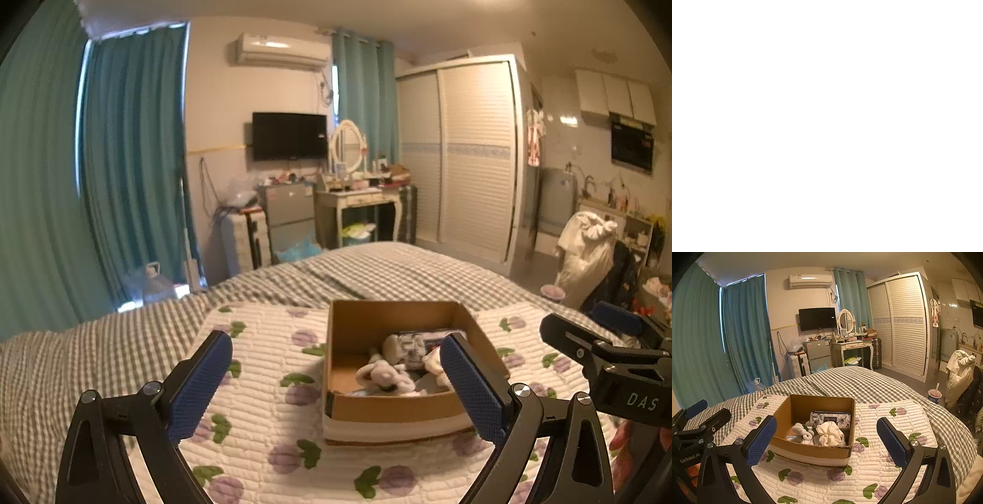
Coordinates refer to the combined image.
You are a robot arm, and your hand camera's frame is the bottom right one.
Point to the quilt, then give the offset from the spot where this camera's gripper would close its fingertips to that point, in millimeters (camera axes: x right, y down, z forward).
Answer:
(886, 475), offset (147, 198, 76)

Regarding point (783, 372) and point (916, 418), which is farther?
point (783, 372)

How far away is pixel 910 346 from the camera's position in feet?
5.903

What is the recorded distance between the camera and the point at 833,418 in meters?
0.325

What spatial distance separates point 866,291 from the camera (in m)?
2.157

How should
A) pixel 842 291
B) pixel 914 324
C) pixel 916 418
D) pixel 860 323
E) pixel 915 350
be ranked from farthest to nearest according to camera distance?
pixel 860 323 > pixel 842 291 > pixel 915 350 > pixel 914 324 > pixel 916 418

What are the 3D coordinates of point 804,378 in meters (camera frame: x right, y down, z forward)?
(-0.145, -0.027, 0.766)

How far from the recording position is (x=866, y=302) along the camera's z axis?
7.501 feet

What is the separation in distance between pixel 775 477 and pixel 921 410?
541mm

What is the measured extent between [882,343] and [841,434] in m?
2.707

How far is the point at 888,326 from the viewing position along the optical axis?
2.133 m

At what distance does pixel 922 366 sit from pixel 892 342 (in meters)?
0.818

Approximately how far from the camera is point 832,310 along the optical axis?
2094 mm

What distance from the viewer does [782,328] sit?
1931 mm

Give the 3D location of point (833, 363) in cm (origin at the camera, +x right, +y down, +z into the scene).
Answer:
(12.1, -36.0, 224.7)

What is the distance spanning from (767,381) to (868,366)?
2144 mm

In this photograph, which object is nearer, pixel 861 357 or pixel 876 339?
pixel 876 339

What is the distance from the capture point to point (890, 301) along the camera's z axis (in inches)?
69.75
